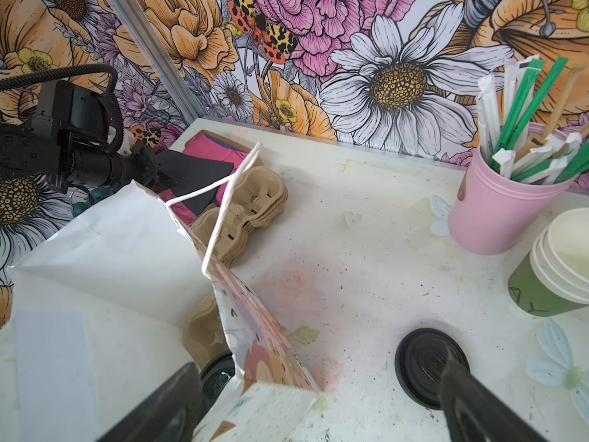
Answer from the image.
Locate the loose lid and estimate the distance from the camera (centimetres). (421, 367), 31 cm
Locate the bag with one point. (88, 245)
